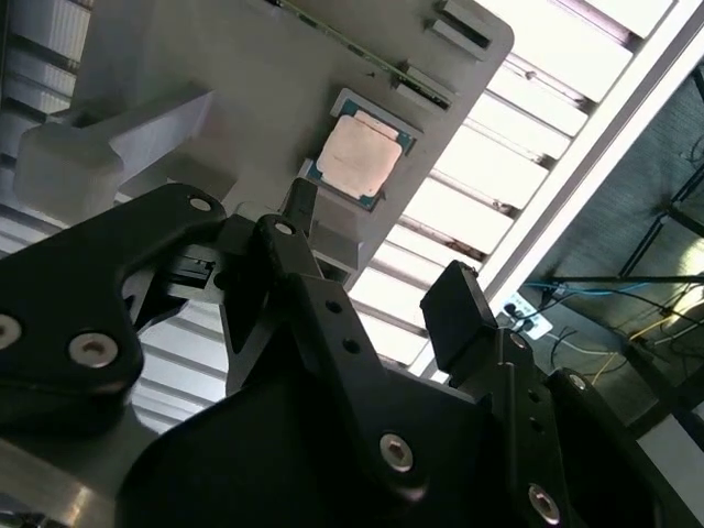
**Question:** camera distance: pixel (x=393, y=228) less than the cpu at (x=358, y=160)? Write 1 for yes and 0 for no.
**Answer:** 0

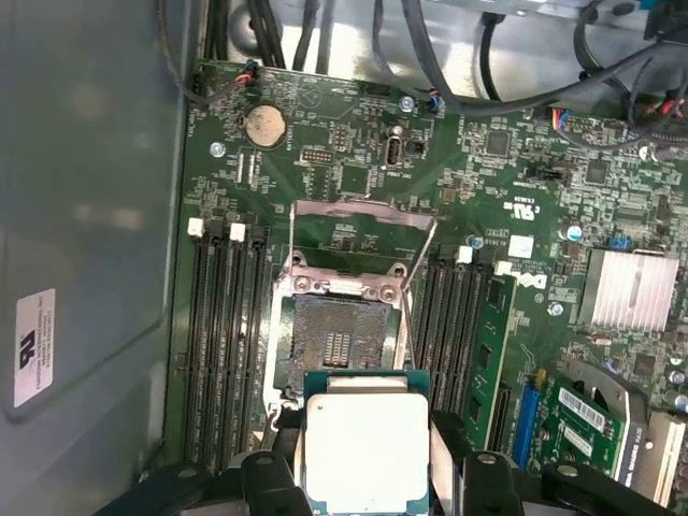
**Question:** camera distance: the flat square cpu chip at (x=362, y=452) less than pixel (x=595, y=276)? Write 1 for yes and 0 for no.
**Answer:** 1

